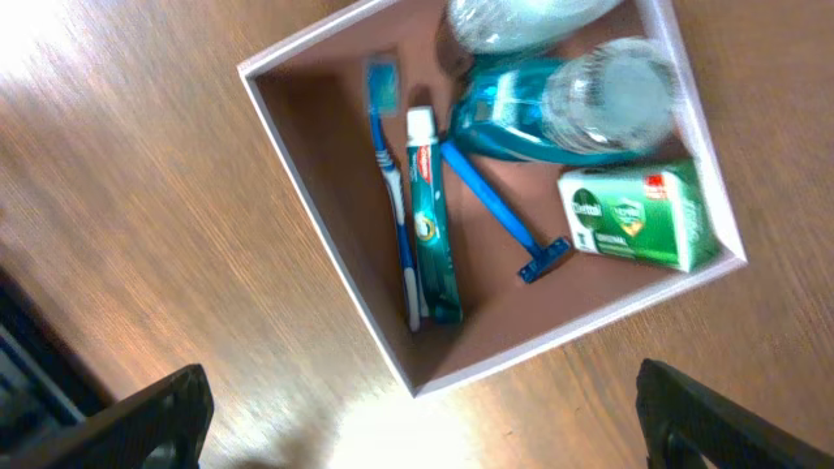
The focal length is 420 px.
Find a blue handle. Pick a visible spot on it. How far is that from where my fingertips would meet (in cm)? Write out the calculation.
Where the fingertips would meet: at (412, 388), depth ≈ 9.5 cm
Blue handle: at (461, 167), depth ≈ 28.6 cm
Ahead = object depth − fingertip depth = 28.6 − 9.5 = 19.1 cm
Right of the fingertips ≈ 3.3 cm
Down from the fingertips ≈ -7.9 cm
Distance = √(ahead² + right² + down²) = √(19.1² + 3.3² + (-7.9)²) = 20.9 cm
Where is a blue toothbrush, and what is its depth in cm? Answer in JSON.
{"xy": [381, 73], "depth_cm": 28.1}
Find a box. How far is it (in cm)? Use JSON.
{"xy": [528, 317], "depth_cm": 26.0}
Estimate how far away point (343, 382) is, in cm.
33.0
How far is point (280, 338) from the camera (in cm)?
32.2
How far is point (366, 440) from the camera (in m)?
0.339
